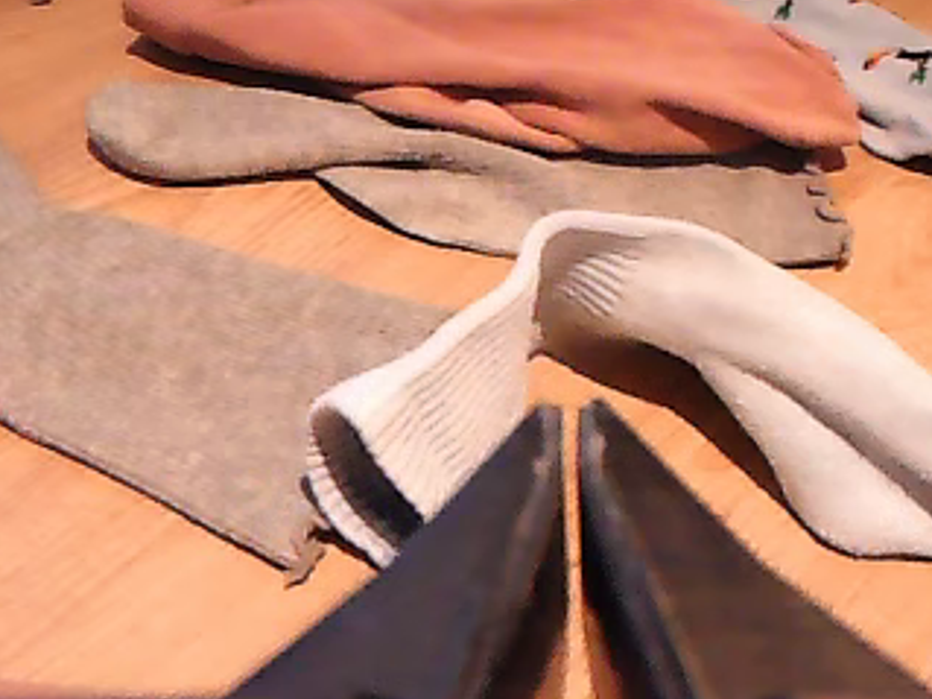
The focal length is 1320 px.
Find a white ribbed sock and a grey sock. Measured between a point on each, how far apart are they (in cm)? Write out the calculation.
White ribbed sock: at (892, 463), depth ≈ 31.6 cm
Grey sock: at (463, 191), depth ≈ 41.3 cm
Offset in the image plane ≈ 12.4 cm
Depth offset = 41.3 − 31.6 = 9.7 cm
Total distance = √(offset in the image plane² + depth offset²) = √(12.4² + 9.7²) = 15.7 cm
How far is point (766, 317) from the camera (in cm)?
31.7
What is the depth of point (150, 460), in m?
0.327
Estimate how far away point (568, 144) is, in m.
0.429
